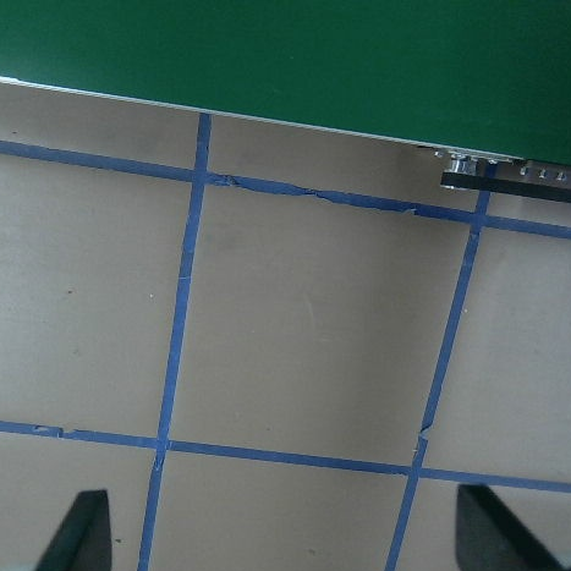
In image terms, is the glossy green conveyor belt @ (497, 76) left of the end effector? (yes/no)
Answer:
no
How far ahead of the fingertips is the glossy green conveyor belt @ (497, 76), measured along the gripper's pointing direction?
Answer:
0.24 meters
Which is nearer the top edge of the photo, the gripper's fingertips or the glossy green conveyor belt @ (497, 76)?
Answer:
the glossy green conveyor belt @ (497, 76)
